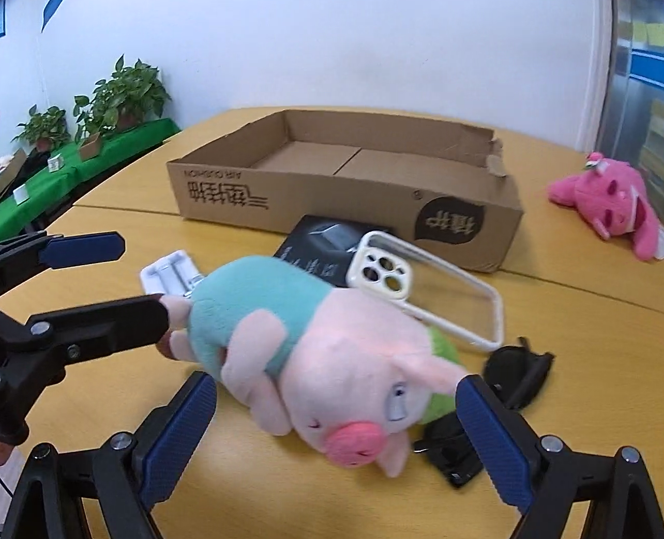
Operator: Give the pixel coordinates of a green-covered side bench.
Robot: (x=73, y=174)
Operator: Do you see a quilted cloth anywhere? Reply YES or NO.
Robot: NO
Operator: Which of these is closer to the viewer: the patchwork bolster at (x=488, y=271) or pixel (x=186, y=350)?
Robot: not in frame
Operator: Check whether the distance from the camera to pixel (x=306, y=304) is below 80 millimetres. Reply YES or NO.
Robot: NO
